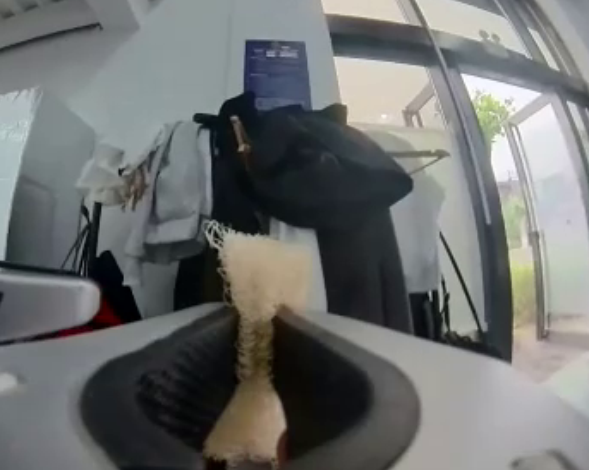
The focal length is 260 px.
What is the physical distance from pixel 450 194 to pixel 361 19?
54.71 inches

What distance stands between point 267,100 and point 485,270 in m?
1.600

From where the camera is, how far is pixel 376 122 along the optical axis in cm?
161.0

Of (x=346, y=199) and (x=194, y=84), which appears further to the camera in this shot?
(x=194, y=84)

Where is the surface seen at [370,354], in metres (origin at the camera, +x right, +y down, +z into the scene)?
(0.023, 0.036, 0.077)

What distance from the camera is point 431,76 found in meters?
1.659

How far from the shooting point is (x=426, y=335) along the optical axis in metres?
0.709

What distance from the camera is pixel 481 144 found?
1.511 meters

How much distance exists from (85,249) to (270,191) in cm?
60.9

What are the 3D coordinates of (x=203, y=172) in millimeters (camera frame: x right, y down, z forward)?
(-235, -157, 624)

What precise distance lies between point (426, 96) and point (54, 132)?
2.319 m

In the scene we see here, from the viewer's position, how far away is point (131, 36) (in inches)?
37.29

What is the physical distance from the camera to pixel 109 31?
0.926 meters

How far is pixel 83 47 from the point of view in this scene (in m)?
0.895

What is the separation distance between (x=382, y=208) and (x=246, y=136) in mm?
353

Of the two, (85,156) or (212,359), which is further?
(85,156)

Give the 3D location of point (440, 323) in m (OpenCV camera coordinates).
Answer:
(0.436, 0.276, 0.746)

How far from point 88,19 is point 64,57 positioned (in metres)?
0.265

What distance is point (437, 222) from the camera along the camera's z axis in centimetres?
74.8

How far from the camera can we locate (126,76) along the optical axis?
3.042ft

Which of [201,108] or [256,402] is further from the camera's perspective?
[201,108]

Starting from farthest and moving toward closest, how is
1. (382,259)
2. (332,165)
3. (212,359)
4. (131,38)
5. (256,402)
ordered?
1. (131,38)
2. (382,259)
3. (332,165)
4. (256,402)
5. (212,359)

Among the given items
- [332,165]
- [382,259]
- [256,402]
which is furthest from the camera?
[382,259]
